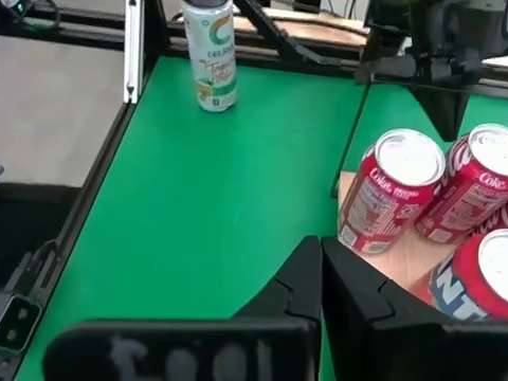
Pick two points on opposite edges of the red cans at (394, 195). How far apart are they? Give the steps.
Actual size ≈ 5.8 cm
Edge pixels: (356, 176), (422, 209)
Apparent size = sqrt((422 - 356)^2 + (209 - 176)^2) = 74 px
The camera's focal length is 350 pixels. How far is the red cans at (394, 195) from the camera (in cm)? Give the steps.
Depth = focal length * actual size / apparent size = 350 * 5.8 / 74 = 27.4 cm
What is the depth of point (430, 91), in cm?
34.4
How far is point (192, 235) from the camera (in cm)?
39.2
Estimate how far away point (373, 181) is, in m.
0.266
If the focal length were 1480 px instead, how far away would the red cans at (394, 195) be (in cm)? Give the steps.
Depth = focal length * actual size / apparent size = 1480 * 5.8 / 74 = 116.0 cm
